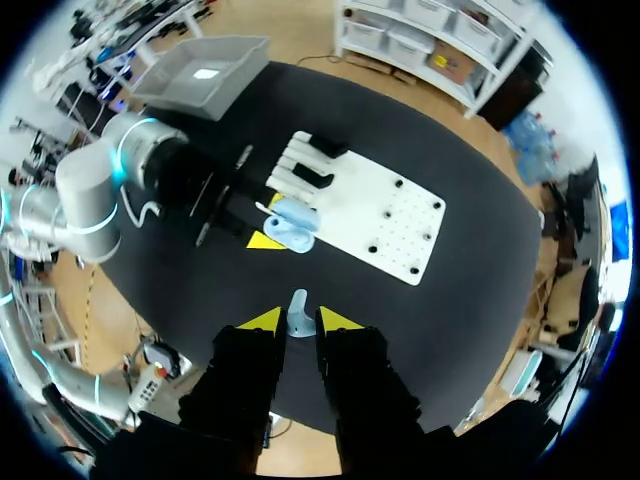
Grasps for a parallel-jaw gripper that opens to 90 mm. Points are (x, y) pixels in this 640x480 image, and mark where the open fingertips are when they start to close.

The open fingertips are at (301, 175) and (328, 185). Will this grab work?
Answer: No

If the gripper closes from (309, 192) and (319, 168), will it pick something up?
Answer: Yes

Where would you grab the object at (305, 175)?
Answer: [[306, 190], [318, 169]]

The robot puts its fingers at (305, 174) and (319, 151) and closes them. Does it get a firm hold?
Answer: No

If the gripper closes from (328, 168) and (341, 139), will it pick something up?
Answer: Yes

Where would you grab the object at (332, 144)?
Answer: [[321, 160], [334, 139]]

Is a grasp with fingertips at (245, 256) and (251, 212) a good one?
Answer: Yes

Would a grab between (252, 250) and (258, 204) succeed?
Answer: No

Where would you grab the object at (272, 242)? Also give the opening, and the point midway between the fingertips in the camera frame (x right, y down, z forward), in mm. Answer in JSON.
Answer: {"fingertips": [[260, 255], [262, 220]], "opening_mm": 39, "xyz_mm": [-51, 5, 231]}

